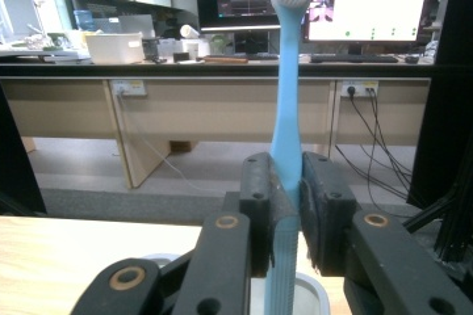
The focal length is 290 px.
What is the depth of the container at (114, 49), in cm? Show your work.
Physical span: about 25.6 cm
Edges: (89, 50), (142, 48)
Apparent span = sqrt((142 - 89)^2 + (50 - 48)^2) = 53 px
Distance = focal length * physical span / apparent span = 290 * 25.6 / 53 = 140.1 cm
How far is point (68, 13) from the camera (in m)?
3.772
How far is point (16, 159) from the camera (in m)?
1.225
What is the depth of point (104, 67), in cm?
103.2
